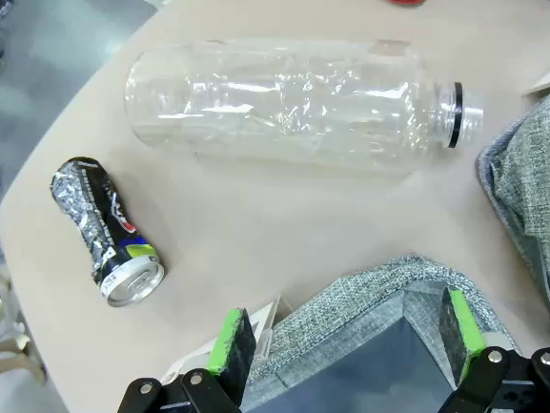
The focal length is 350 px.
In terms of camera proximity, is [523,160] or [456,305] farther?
[523,160]

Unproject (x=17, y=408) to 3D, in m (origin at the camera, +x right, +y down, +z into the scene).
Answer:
(-1.512, 1.162, 1.347)

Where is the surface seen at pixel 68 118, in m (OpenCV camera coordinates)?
(-0.246, -0.106, 0.352)

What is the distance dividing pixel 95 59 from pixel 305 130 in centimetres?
182.9

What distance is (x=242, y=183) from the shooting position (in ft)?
0.883

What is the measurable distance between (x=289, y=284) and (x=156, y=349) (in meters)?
0.138

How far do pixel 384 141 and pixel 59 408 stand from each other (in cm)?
186.8

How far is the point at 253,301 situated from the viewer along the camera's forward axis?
255 millimetres

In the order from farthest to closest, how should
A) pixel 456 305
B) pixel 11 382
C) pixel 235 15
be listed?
pixel 11 382 → pixel 235 15 → pixel 456 305

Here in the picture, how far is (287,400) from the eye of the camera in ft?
0.761

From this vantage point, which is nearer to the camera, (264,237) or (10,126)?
(264,237)

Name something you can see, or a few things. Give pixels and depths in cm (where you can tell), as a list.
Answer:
- desk [261,230]: 26.0 cm
- black can [106,230]: 25.5 cm
- big clear plastic bottle [289,100]

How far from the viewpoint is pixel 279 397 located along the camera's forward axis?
0.234m

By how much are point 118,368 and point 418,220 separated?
300 mm

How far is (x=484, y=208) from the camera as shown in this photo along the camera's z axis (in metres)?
0.211

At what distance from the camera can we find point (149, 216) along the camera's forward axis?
294mm

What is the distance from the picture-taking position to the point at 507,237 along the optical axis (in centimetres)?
20.4

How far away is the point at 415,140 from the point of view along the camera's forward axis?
0.178 meters
